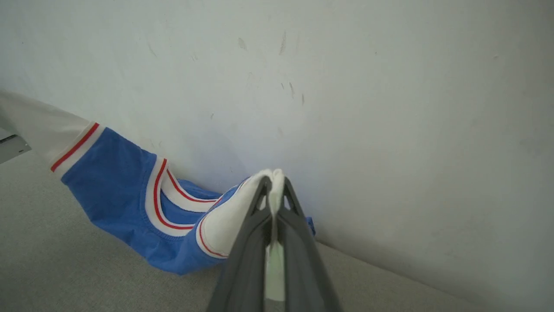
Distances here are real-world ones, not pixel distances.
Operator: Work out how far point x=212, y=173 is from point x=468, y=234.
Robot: approximately 48.0 centimeters
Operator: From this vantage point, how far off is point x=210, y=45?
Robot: approximately 31.1 centimeters
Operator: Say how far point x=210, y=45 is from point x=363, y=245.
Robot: approximately 42.3 centimeters
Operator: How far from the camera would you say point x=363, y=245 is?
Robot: approximately 39.1 centimeters
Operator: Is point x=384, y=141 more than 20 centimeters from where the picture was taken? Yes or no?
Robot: yes
